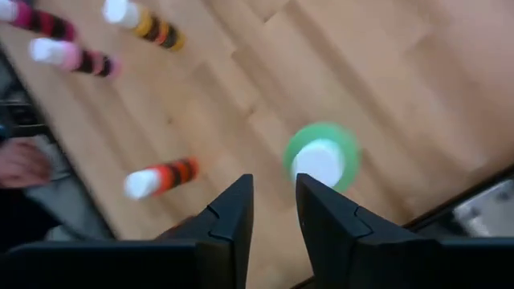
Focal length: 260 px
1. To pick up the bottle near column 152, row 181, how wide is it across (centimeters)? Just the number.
3.0
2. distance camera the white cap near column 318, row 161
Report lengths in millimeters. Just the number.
147
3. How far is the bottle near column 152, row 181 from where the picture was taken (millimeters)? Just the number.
267
